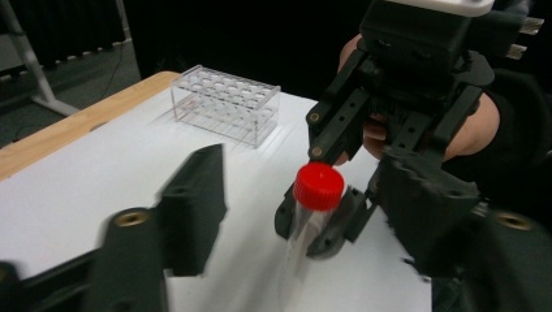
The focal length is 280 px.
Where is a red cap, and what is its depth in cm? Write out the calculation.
Position in the image: (319, 185)
Edges: (296, 181), (342, 192)
Size in the image = sqrt((342 - 296)**2 + (192 - 181)**2) = 47 px
Actual size ~ 2.0 cm
Distance from the camera = focal length * actual size / size in the image = 280 * 2.0 / 47 = 11.9 cm
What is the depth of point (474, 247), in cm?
6.7
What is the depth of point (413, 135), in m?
0.142
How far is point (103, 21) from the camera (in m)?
2.143
